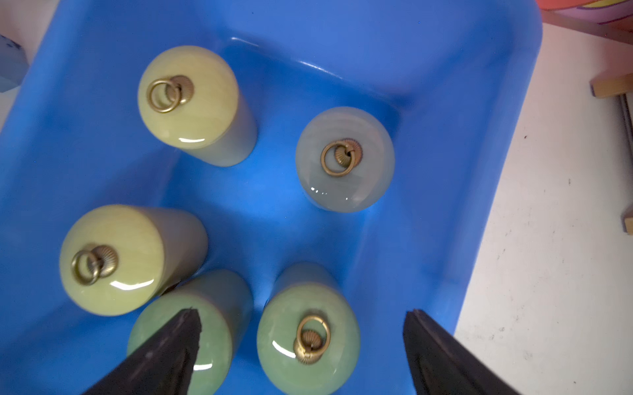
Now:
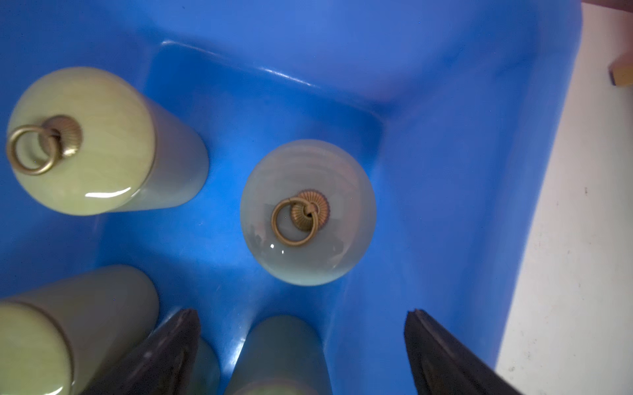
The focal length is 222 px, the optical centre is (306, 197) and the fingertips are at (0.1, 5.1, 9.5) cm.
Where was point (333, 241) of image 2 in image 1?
[363, 176]
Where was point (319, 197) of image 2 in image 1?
[355, 144]
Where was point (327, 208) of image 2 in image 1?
[361, 152]
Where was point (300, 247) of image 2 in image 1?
[340, 177]
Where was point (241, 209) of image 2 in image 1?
[297, 152]
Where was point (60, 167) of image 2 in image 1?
[177, 110]
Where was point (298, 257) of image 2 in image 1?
[338, 185]
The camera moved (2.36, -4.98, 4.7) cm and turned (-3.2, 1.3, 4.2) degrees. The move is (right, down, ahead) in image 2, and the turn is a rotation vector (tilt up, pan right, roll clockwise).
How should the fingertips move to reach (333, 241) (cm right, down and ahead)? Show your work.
Same point in image 1: (363, 176)
Lens distortion: small
With the camera's turn undone = (363, 176) rotated by (3.2, -1.3, -4.2) degrees = (356, 160)
Disparity in y = 160 - 241 = -81 px
Pixels from centre = 160 - 197 = -37 px
Depth = (focal length · move down - pixels from centre · move ahead) / disparity = (222 · (-4.98) - (-37) · 4.7) / (-81) = (-1105.56 - (-173.9)) / (-81) = -931.66 / (-81) = 11.5 cm
Right of the camera ≈ 1.4 cm
Down from the camera ≈ 2.1 cm
Offset = (right, down, depth) - fingertips = (1.4, 2.1, 11.5) - (0.1, 5.1, 9.5) = (1.3, -3.0, 2.0) cm
Would closing now pinch that exact spot? no
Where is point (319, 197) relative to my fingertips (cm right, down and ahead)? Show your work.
Same point in image 1: (355, 144)
Lens distortion: small
With the camera's turn undone = (355, 144) rotated by (3.2, -1.3, -4.2) degrees = (346, 128)
Disparity in y = 128 - 197 = -69 px
Pixels from centre = 128 - 197 = -69 px
Depth = (focal length · move down - pixels from centre · move ahead) / disparity = (222 · (-4.98) - (-69) · 4.7) / (-69) = (-1105.56 - (-324.3)) / (-69) = -781.26 / (-69) = 11.3 cm
Right of the camera = (x - centre x) · depth / focal length = (319 - 306) · 11.3 / 222 = 0.7 cm
Down from the camera = (y - centre y) · depth / focal length = (197 - 197) · 11.3 / 222 = 0.0 cm
Offset = (right, down, depth) - fingertips = (0.7, 0.0, 11.3) - (0.1, 5.1, 9.5) = (0.6, -5.1, 1.8) cm
Would closing now pinch that exact spot? no
